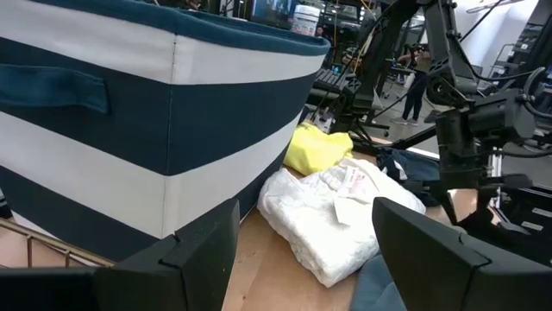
Tell me how far into the scene the spot at pixel (x=316, y=14) sits, measured from the camera. Give it in centimetres. Format: JSON -> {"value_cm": 120.2}
Need the farther of the spot at pixel (x=433, y=233) and the spot at pixel (x=385, y=19) from the camera. Format: JSON -> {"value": "spot at pixel (x=385, y=19)"}
Which of the two, the spot at pixel (x=421, y=240) or the spot at pixel (x=502, y=202), is further from the camera? Format: JSON -> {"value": "spot at pixel (x=502, y=202)"}
Can you tell me which is farther away, the spot at pixel (x=195, y=218) or the spot at pixel (x=406, y=234)? Format: JSON -> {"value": "spot at pixel (x=195, y=218)"}
Estimate how far the spot at pixel (x=502, y=202) lies from the spot at pixel (x=406, y=234) in the physical scene. Give it in centimetres. Format: JSON -> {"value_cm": 86.8}
Compute the norm of the vector from the spot at pixel (x=316, y=14) to the spot at pixel (x=385, y=19). Give it in centimetres. Format: JSON -> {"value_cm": 67.0}
